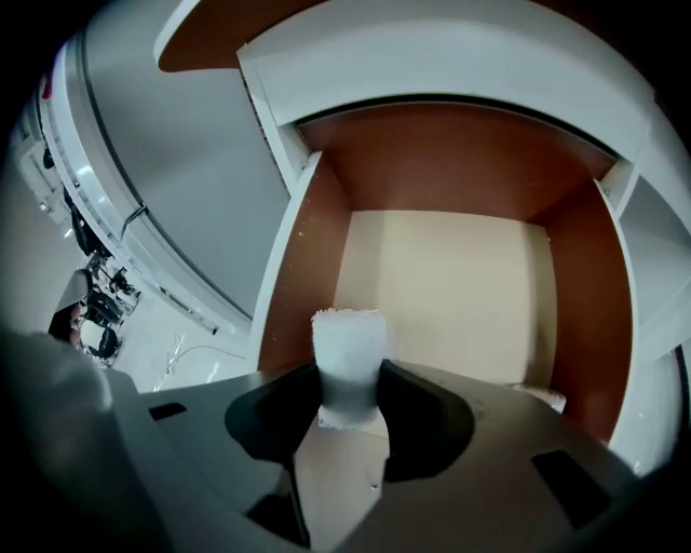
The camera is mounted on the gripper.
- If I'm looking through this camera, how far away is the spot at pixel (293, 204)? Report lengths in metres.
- About 0.121 metres
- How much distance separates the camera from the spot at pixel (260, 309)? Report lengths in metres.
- About 0.098 metres
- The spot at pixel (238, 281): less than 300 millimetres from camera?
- No
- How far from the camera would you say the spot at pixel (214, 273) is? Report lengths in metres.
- About 0.401 metres
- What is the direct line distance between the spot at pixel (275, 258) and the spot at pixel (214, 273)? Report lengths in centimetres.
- About 45.5 centimetres
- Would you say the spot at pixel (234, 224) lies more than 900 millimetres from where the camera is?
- No
